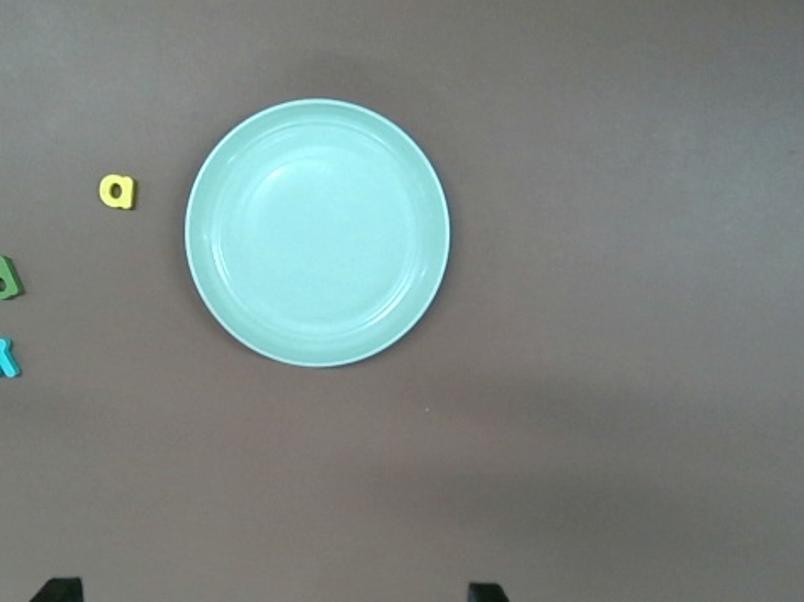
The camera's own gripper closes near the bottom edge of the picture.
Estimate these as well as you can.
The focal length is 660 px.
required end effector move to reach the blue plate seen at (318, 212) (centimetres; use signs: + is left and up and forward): (-1, 13, 36)
